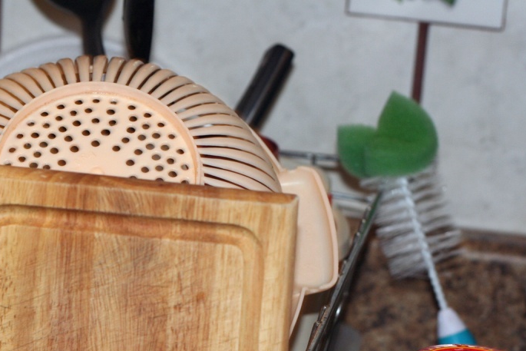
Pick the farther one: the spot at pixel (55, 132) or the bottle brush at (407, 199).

the bottle brush at (407, 199)

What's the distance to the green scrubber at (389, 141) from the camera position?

90.8 centimetres

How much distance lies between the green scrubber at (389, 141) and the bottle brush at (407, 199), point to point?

4.4 centimetres

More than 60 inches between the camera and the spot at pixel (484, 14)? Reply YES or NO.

NO

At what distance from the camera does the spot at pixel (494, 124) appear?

97.8 centimetres

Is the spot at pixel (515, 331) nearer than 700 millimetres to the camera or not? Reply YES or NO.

NO

